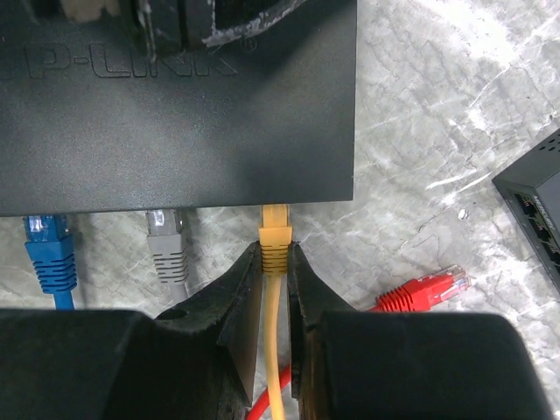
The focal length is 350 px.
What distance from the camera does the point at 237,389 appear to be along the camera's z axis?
0.256 ft

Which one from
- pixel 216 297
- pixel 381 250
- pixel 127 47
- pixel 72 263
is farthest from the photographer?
pixel 381 250

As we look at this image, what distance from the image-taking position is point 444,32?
0.14m

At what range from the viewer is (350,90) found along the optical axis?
4.72 inches

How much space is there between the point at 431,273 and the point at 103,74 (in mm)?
160

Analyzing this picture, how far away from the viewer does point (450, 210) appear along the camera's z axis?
159 mm

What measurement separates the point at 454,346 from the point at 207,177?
102mm

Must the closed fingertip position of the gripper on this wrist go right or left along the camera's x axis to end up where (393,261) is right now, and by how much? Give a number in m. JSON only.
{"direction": "right", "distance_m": 0.056}

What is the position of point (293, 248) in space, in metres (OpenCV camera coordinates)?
(0.003, 0.016, 0.136)

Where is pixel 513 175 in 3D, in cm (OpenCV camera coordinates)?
(9.9, -1.4, 14.9)

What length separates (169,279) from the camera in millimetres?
138

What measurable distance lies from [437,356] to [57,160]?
4.92 inches

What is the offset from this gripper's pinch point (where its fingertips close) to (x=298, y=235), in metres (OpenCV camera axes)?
(0.011, -0.006, 0.005)

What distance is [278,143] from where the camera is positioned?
0.12 metres

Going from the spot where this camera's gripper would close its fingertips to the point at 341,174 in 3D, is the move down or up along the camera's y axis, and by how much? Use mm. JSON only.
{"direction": "up", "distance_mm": 31}

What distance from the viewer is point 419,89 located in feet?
0.47

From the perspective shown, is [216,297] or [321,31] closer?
[216,297]

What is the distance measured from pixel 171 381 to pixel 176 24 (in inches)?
1.92

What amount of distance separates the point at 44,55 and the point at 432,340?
0.431 ft

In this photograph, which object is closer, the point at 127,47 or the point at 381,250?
the point at 127,47

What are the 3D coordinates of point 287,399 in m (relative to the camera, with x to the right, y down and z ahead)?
(0.000, 0.099, 0.177)

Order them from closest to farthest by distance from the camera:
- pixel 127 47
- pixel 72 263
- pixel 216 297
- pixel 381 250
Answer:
1. pixel 216 297
2. pixel 127 47
3. pixel 72 263
4. pixel 381 250

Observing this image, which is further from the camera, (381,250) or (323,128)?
(381,250)

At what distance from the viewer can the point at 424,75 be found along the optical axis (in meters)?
0.14

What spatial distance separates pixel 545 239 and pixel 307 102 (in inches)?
4.86

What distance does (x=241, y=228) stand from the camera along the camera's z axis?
151 mm

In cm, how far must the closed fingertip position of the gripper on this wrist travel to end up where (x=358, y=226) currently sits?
4.0
